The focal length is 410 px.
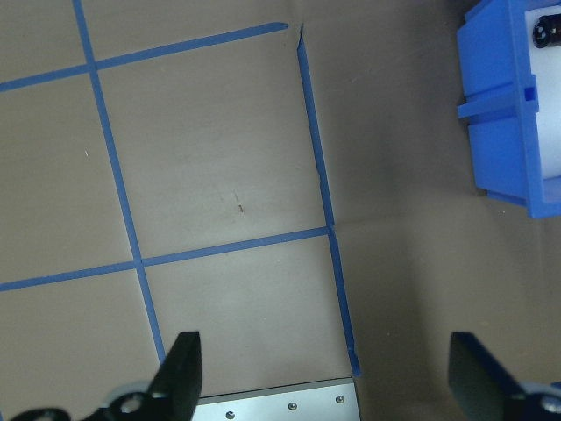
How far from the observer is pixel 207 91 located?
0.472 metres

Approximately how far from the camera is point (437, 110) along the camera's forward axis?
18.18 inches

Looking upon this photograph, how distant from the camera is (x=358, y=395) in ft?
1.701

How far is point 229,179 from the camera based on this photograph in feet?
1.595

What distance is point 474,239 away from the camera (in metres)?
0.481

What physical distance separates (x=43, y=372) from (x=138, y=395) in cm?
54.1

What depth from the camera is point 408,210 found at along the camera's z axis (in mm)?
481

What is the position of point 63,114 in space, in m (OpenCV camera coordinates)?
(-0.264, -0.115, 0.485)

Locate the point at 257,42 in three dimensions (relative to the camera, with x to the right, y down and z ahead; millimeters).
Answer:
(-31, -191, 461)

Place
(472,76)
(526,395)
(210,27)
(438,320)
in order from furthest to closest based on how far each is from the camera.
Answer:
(438,320) → (210,27) → (472,76) → (526,395)

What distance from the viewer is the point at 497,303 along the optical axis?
49.1 cm

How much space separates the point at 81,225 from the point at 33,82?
0.178 meters

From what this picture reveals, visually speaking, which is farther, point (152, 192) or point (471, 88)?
point (152, 192)

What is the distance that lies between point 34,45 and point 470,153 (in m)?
0.523

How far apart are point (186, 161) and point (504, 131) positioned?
34.1cm

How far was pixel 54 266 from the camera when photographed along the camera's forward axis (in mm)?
514

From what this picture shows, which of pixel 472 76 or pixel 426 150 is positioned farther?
pixel 426 150

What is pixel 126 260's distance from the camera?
1.667 ft

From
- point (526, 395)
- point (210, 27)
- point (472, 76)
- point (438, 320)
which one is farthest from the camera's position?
point (438, 320)

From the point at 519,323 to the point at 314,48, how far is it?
0.409 meters

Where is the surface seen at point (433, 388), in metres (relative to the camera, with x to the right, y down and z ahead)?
(0.188, 0.224, 0.512)

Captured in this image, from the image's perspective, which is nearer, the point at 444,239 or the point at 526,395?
the point at 526,395

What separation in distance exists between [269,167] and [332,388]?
0.291 meters
